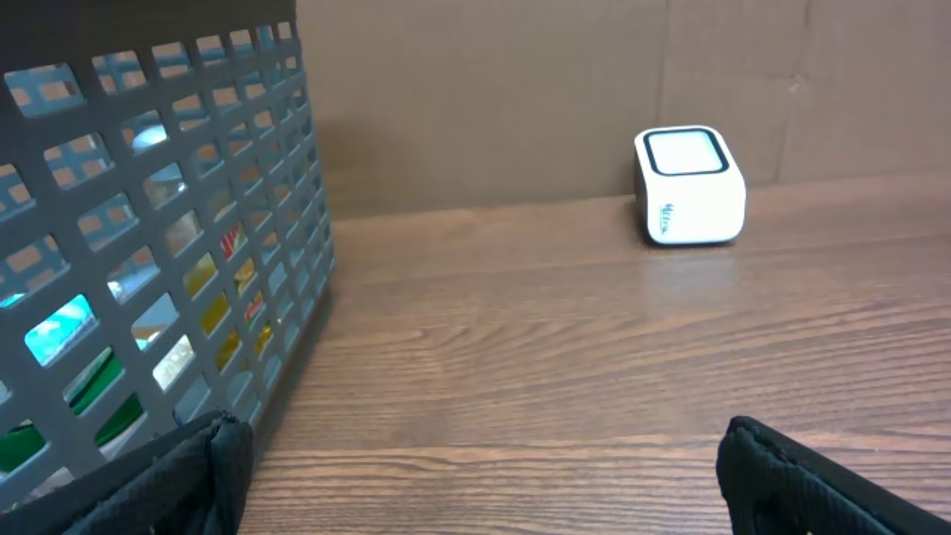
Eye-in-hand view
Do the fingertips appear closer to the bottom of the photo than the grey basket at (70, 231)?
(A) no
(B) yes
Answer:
(B) yes
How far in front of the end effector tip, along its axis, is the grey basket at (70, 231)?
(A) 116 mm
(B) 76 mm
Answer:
(B) 76 mm
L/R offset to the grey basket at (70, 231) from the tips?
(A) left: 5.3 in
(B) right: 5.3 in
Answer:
(A) left: 5.3 in
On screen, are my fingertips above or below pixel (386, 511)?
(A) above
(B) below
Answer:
(A) above
